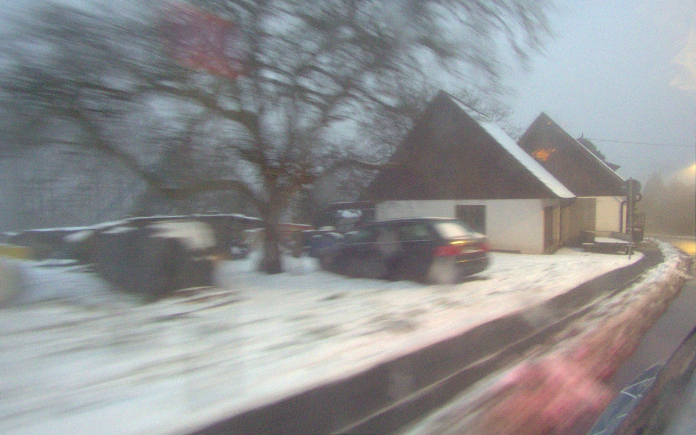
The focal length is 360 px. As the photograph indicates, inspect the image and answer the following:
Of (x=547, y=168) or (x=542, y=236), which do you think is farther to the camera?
(x=547, y=168)

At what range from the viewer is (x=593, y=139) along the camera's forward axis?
35.7 meters

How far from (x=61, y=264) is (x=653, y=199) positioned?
83.9 meters

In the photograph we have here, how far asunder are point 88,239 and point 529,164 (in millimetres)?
16758

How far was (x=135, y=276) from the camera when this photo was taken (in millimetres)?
7336

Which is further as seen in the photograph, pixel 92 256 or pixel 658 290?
pixel 92 256

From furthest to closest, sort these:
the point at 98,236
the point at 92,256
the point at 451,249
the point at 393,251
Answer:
the point at 92,256 → the point at 98,236 → the point at 393,251 → the point at 451,249

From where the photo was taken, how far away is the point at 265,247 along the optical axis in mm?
9324

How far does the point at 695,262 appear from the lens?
42.8 ft

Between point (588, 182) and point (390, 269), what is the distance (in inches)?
666

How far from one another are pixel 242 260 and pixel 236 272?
13.5 feet

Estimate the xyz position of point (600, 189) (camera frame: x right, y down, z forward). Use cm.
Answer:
(1345, -119, 1879)

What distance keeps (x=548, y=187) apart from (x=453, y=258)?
10099 mm

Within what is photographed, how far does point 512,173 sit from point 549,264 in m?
6.97

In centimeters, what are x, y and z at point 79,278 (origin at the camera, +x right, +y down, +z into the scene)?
(-747, 177, 1017)

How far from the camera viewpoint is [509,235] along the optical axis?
15943mm

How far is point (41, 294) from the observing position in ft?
25.3

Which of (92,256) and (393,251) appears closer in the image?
(393,251)

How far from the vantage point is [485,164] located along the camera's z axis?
1640 cm

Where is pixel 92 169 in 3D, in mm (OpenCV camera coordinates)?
(-6459, -1092, 9260)

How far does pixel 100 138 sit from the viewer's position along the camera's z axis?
315 inches

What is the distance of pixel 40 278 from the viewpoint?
10.3m

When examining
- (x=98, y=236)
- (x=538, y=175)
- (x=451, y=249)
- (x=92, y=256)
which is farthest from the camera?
(x=538, y=175)
